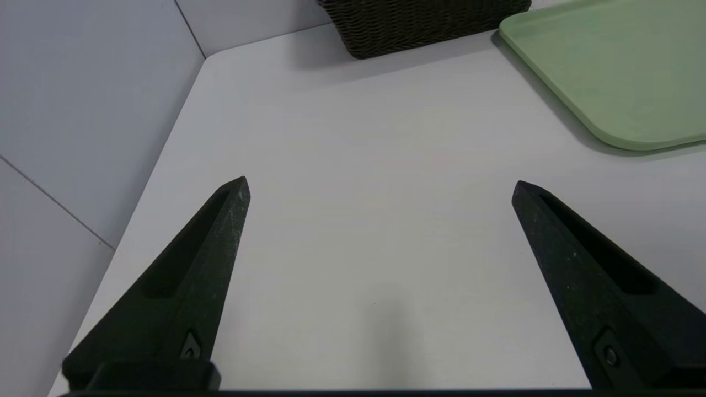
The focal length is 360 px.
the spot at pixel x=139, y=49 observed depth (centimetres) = 43.5
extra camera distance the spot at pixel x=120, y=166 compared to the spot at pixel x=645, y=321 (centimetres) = 30.0
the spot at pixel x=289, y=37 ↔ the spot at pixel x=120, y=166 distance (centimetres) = 34.5
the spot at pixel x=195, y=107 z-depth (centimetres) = 48.2
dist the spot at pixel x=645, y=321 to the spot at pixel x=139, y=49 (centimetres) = 53.0
